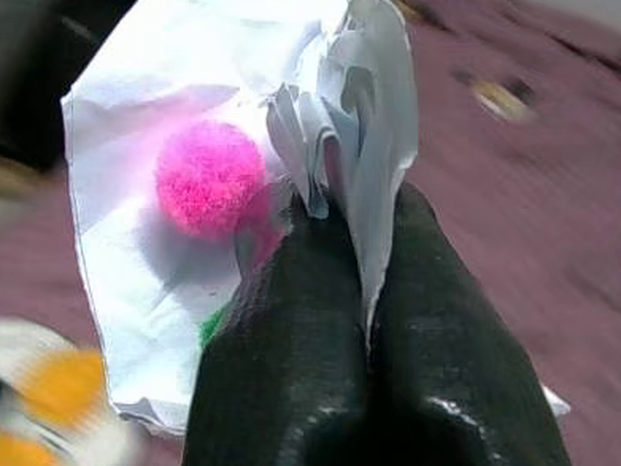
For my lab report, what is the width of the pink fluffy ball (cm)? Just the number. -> 1.8
